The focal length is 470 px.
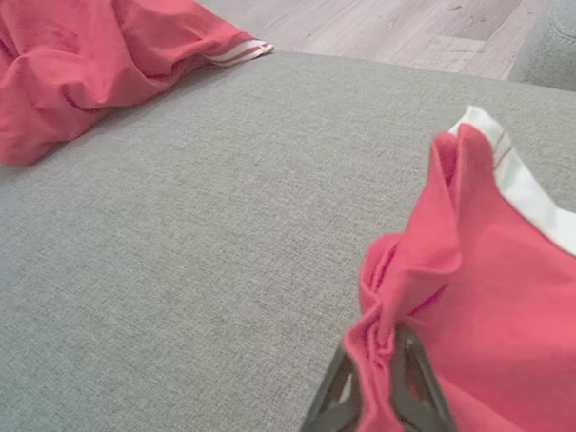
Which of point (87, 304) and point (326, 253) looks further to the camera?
point (87, 304)

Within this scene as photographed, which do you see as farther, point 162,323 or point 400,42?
point 400,42

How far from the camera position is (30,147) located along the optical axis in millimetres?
369

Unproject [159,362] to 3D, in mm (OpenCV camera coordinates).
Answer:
(-55, 63, 207)

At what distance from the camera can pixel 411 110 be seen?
302 mm

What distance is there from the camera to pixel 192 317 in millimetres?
218

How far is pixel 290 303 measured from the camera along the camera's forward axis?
20.6 centimetres

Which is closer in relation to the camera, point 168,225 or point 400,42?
point 168,225

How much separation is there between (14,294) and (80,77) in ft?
0.581

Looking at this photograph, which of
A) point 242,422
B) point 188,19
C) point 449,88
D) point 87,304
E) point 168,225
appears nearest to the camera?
point 242,422

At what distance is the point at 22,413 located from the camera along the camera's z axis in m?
0.213

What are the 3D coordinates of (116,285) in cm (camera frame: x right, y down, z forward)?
(-8.5, 3.6, 25.1)

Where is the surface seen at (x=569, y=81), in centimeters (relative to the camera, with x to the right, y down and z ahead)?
(25.1, -12.3, 40.9)

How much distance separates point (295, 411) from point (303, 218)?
105 mm

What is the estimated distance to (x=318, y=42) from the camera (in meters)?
1.329

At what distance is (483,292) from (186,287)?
14.4 centimetres

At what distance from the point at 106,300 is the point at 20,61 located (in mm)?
216

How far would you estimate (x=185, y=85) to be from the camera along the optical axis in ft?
1.364

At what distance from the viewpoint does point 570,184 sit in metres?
0.212

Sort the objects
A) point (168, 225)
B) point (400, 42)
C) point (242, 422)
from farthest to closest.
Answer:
1. point (400, 42)
2. point (168, 225)
3. point (242, 422)

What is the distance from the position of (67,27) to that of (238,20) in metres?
1.212

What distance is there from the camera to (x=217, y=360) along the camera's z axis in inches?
7.75

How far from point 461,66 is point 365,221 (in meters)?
0.958
